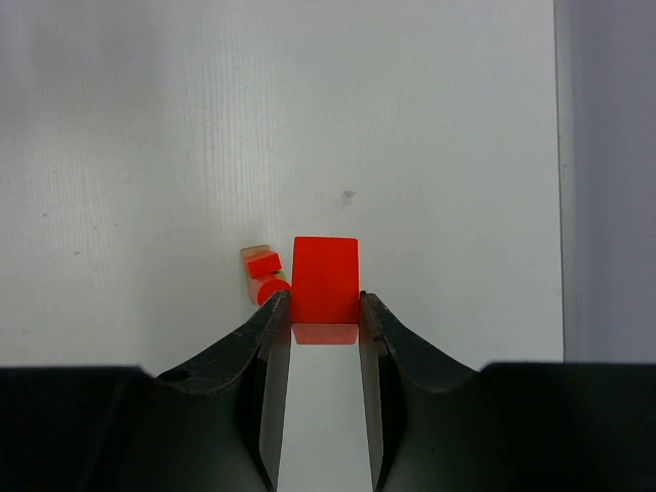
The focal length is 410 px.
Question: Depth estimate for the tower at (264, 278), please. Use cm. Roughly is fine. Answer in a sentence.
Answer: From the viewpoint of this photo, the tower at (264, 278) is 30 cm away.

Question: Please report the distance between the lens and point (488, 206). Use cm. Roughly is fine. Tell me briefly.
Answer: The range from the camera to point (488, 206) is 44 cm.

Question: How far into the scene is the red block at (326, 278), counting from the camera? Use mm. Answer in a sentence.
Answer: Along the camera's viewing axis, the red block at (326, 278) is 149 mm out.

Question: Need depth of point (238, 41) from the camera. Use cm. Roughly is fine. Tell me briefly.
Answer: The z-distance from the camera to point (238, 41) is 37 cm.

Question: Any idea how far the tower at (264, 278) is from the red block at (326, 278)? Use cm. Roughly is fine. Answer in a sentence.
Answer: The vector from the tower at (264, 278) to the red block at (326, 278) has a length of 16 cm.

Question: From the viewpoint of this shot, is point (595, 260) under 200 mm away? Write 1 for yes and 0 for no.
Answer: 0

